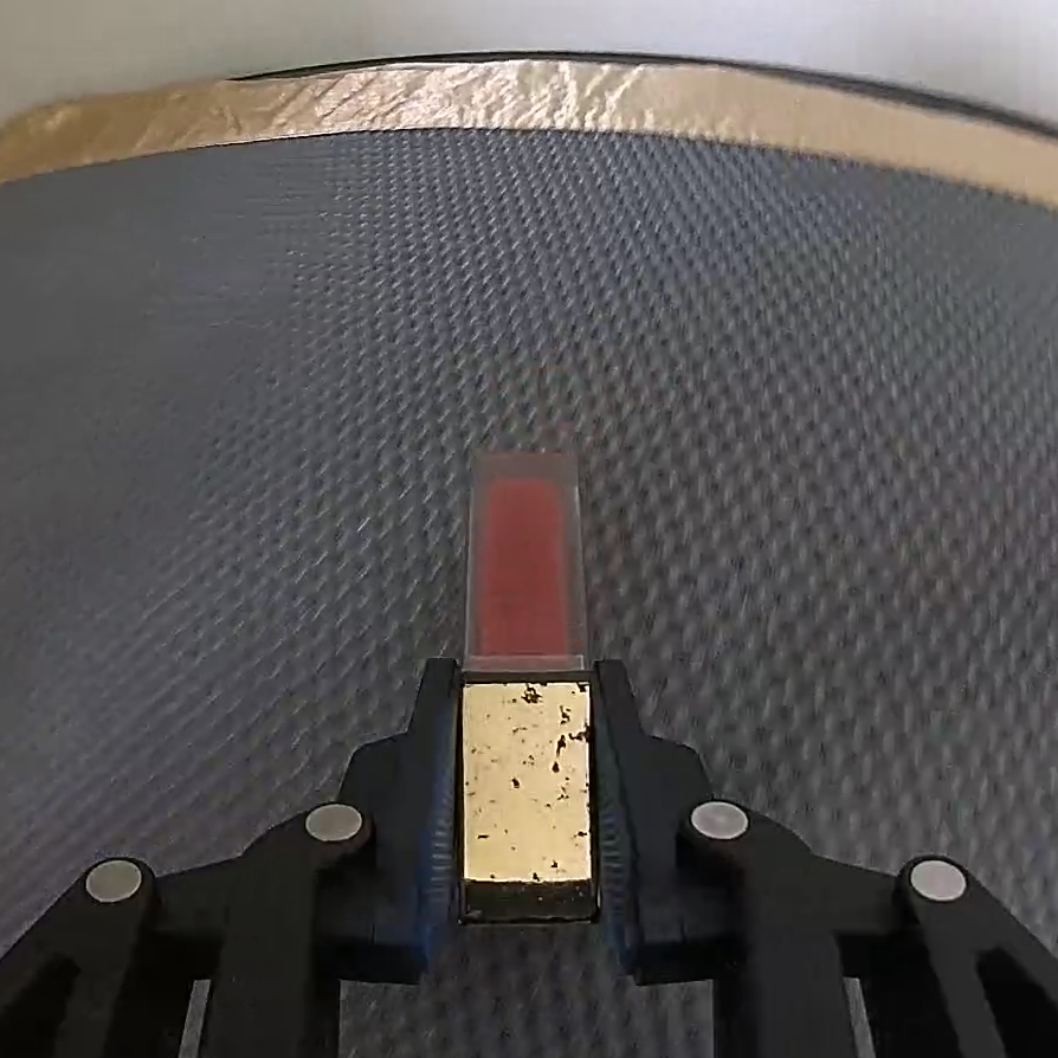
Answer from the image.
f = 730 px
- Find the true width of the lipstick. (in m)
- 0.017 meters
- Could you check which is nearer to the camera, the grey mat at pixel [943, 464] or the lipstick?
- The lipstick
- How far is the grey mat located from the lipstick at pixel [526, 606] (m)?
- 0.090 meters
